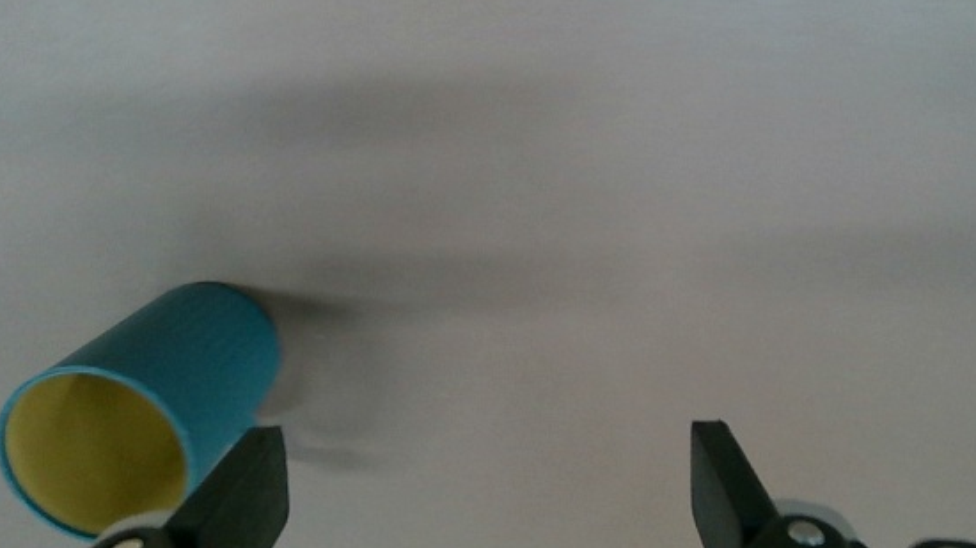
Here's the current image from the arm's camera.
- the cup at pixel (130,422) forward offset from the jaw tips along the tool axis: 15 cm
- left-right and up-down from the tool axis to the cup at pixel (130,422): 18 cm left / 7 cm down
